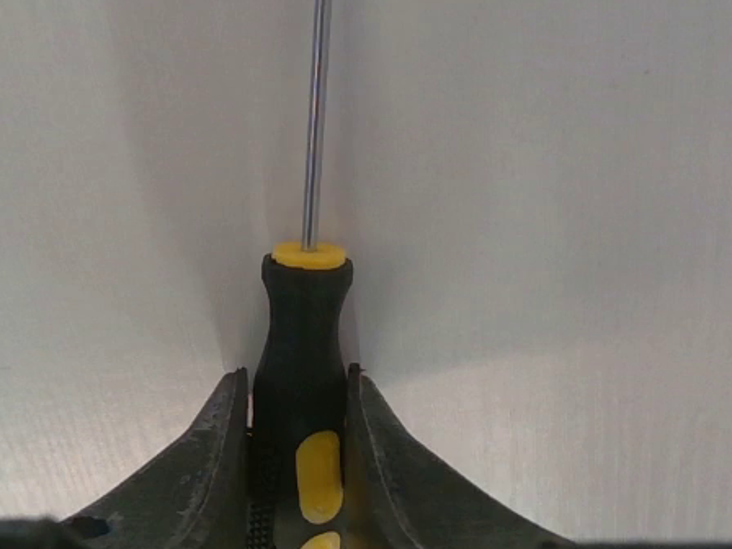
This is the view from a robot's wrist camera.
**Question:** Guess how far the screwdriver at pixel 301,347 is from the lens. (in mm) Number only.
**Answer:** 132

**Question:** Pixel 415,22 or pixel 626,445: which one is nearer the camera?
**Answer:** pixel 415,22

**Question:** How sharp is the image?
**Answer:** Slightly soft and grainy

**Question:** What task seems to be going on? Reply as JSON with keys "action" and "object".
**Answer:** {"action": "grasping", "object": "screwdriver"}

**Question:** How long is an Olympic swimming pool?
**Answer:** 50 metres

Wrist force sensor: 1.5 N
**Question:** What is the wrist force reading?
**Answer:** 1.5 N

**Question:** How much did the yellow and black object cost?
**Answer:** I can't tell its price from a photo.

